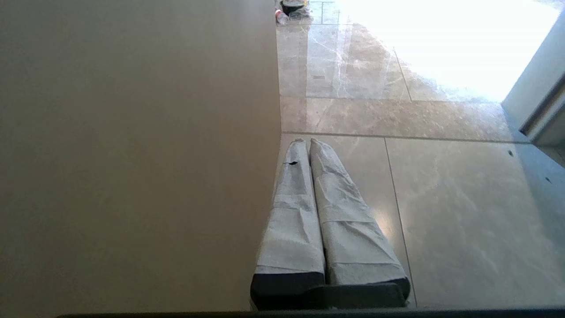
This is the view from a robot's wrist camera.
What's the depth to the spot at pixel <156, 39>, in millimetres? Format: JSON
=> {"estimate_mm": 218}
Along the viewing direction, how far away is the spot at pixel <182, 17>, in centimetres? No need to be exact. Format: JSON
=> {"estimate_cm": 26}
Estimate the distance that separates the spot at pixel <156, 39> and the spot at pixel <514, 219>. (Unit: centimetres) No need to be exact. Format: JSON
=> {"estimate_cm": 106}
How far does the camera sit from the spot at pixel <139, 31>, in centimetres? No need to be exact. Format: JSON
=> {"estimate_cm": 20}
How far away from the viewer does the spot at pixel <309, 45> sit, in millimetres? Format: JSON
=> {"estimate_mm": 1666}
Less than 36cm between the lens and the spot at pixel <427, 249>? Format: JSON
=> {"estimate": false}
